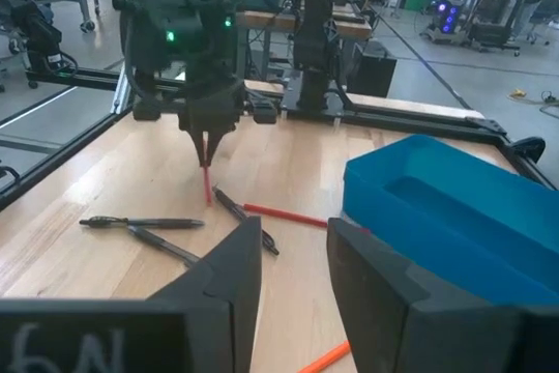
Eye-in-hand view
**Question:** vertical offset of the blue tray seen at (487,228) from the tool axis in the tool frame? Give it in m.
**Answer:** 0.152 m down

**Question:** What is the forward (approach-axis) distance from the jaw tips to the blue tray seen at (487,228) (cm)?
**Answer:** ~29.6 cm

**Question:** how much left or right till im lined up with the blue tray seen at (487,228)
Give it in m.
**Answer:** 0.289 m to the right

